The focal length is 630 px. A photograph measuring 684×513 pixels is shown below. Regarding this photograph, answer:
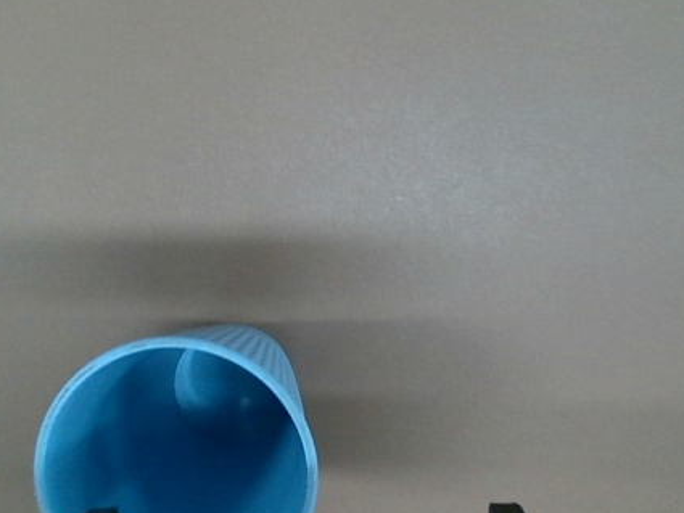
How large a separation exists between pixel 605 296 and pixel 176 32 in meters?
0.22

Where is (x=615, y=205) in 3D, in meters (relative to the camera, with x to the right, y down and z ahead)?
(0.123, -0.023, 0.280)

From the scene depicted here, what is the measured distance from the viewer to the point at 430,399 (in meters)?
0.28

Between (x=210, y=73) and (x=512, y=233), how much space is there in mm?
151

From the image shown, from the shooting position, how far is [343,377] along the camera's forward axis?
283 mm

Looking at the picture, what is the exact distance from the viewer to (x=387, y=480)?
0.29 m

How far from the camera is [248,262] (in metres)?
0.28

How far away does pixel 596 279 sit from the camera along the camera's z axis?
282mm

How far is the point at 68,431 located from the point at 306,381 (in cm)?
11.2

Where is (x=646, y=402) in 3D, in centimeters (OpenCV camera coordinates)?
(14.2, 6.9, 28.6)

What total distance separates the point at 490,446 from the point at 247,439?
113mm

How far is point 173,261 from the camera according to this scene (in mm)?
279

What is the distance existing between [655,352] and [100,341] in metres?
0.26

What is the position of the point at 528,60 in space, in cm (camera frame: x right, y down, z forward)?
(8.1, -8.5, 27.5)

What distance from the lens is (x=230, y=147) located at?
276 millimetres

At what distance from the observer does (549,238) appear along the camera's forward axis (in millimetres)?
280

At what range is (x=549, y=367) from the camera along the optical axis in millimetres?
284

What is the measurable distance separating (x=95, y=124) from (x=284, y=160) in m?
0.08
